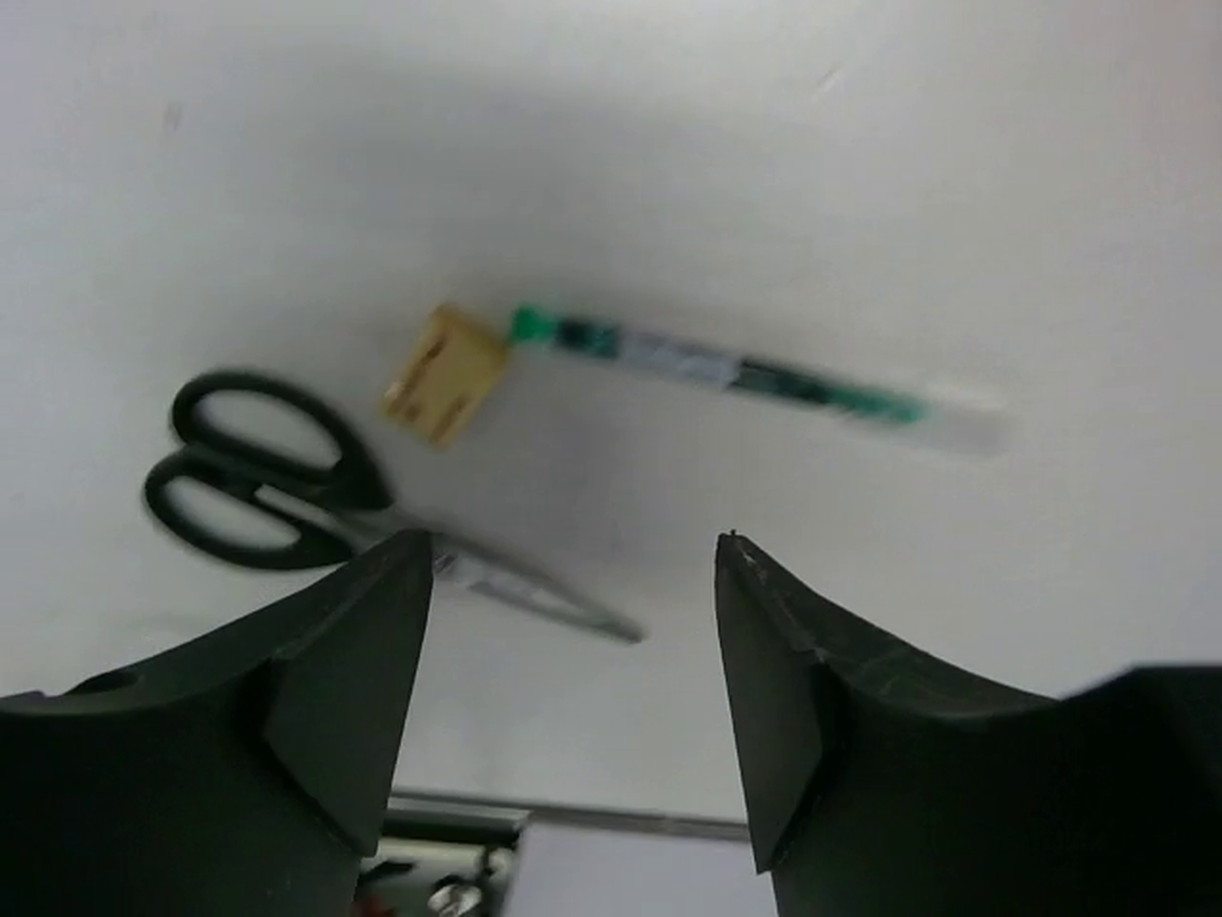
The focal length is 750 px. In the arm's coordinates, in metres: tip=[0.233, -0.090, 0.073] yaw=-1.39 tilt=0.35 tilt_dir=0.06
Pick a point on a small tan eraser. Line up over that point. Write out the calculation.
Small tan eraser: at (461, 358)
Going straight down, the gripper lands at: (568, 400)
Error right in the image ≈ -0.027 m
Error up in the image ≈ 0.018 m
Image right, in the arm's axes = (cos(yaw), sin(yaw)) = (cos(-1.39), sin(-1.39)) = (0.180, -0.984)
Image up, in the arm's axes = (-sin(yaw), cos(yaw)) = (0.984, 0.180)
Move = error right × image right + error up × image up = -0.027 × (0.180, -0.984) + 0.018 × (0.984, 0.180) = (0.013, 0.030) m
New position = tip + move = (0.233, -0.090) + (0.013, 0.030) = (0.246, -0.060) m
Distance to move = √(0.013² + 0.030²) = 0.033 m
Lined up before moving (within 0.02 m)? 0.033 ≥ 0.02, so no
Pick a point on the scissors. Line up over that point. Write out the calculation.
Scissors: at (354, 497)
Going straight down, the gripper lands at: (568, 400)
Error right in the image ≈ -0.063 m
Error up in the image ≈ -0.027 m
Image right, in the arm's axes = (cos(yaw), sin(yaw)) = (cos(-1.39), sin(-1.39)) = (0.180, -0.984)
Image up, in the arm's axes = (-sin(yaw), cos(yaw)) = (0.984, 0.180)
Move = error right × image right + error up × image up = -0.063 × (0.180, -0.984) + (-0.027) × (0.984, 0.180) = (-0.038, 0.057) m
New position = tip + move = (0.233, -0.090) + (-0.038, 0.057) = (0.195, -0.033) m
Distance to move = √((-0.038)² + 0.057²) = 0.069 m
Lined up before moving (within 0.02 m)? 0.069 ≥ 0.02, so no
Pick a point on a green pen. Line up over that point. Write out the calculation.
Green pen: at (646, 352)
Going straight down, the gripper lands at: (568, 400)
Error right in the image ≈ 0.020 m
Error up in the image ≈ 0.017 m
Image right, in the arm's axes = (cos(yaw), sin(yaw)) = (cos(-1.39), sin(-1.39)) = (0.180, -0.984)
Image up, in the arm's axes = (-sin(yaw), cos(yaw)) = (0.984, 0.180)
Move = error right × image right + error up × image up = 0.020 × (0.180, -0.984) + 0.017 × (0.984, 0.180) = (0.020, -0.017) m
New position = tip + move = (0.233, -0.090) + (0.020, -0.017) = (0.253, -0.107) m
Distance to move = √(0.020² + (-0.017)²) = 0.026 m
Lined up before moving (within 0.02 m)? 0.026 ≥ 0.02, so no
